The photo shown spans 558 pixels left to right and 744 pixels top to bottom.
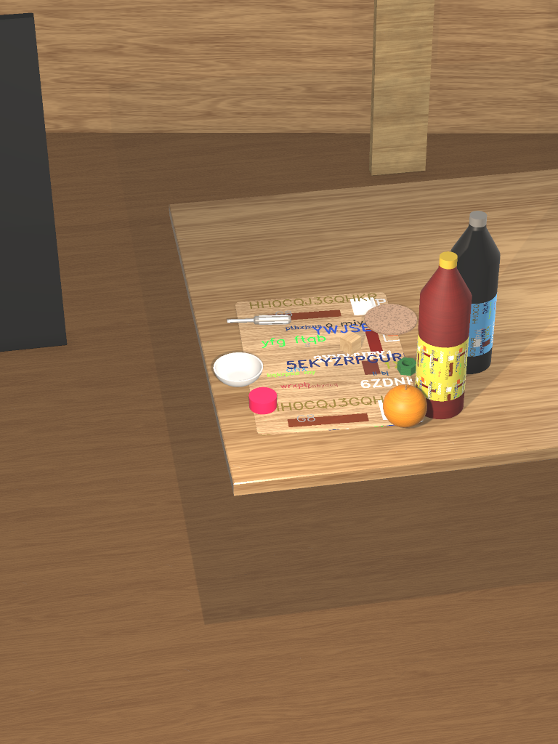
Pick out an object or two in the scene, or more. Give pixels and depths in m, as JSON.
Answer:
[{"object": "screwdriver", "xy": [264, 320], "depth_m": 3.090}, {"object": "coaster", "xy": [390, 320], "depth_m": 3.104}]

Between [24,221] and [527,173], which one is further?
[24,221]

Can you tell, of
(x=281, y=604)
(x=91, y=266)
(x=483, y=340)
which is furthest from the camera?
(x=91, y=266)

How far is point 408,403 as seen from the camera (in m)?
2.796

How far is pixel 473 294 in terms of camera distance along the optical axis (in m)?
2.868

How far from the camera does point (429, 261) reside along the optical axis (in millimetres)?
3282

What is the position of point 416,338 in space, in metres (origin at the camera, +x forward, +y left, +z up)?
(3.064, -0.260, 0.064)

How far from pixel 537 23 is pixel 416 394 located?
9.560ft

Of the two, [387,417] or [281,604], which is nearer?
[387,417]

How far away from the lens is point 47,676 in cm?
359.6

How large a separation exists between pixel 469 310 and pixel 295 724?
3.812ft

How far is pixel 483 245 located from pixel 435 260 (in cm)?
45.7

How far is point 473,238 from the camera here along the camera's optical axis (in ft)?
9.276

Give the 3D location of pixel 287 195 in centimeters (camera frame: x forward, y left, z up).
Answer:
(349.7, -1.8, 38.0)

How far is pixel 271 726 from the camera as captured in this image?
11.402 feet

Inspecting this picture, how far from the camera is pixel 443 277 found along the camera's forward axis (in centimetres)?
271.7

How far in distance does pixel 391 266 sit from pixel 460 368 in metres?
0.511

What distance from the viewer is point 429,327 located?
275.6cm
